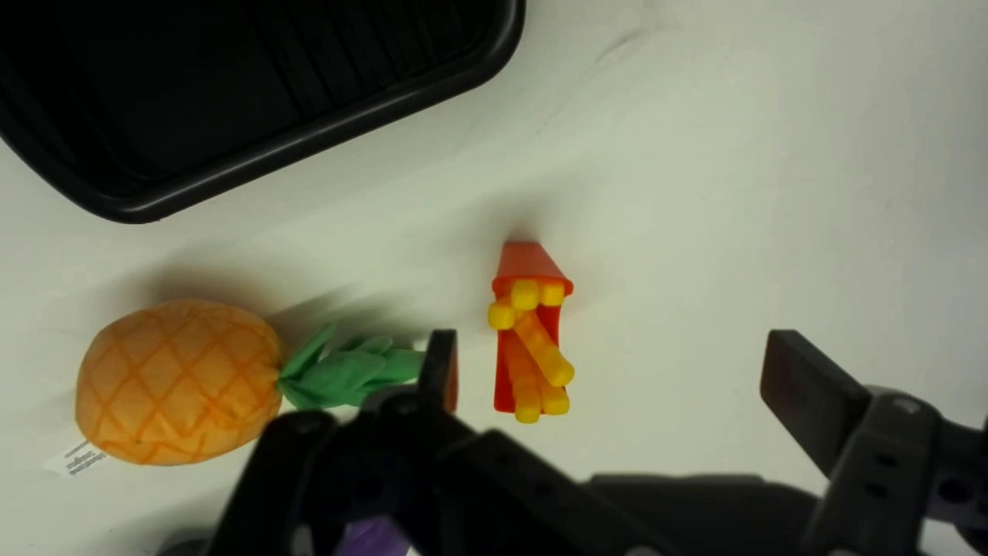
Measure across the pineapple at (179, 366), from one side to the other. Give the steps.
Physical size: about 8.1 cm
Edge pixels: (179, 301), (179, 463)
Size in the image = 463 - 301 = 162 px
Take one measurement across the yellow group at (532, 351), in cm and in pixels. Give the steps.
Physical size: about 6.0 cm
Edge pixels: (523, 280), (540, 414)
Size in the image = sqrt((540 - 523)^2 + (414 - 280)^2) = 135 px
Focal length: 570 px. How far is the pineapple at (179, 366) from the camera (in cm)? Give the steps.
Depth = focal length * physical size / size in the image = 570 * 8.1 / 162 = 28.5 cm
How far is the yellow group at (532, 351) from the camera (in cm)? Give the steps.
Depth = focal length * physical size / size in the image = 570 * 6.0 / 135 = 25.3 cm
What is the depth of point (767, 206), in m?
0.317
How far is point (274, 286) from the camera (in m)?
0.327
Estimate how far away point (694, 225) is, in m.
0.320
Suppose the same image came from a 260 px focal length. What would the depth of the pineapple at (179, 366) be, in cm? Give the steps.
Depth = focal length * physical size / size in the image = 260 * 8.1 / 162 = 13.0 cm
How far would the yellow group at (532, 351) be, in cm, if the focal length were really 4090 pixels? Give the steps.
Depth = focal length * physical size / size in the image = 4090 * 6.0 / 135 = 181.8 cm
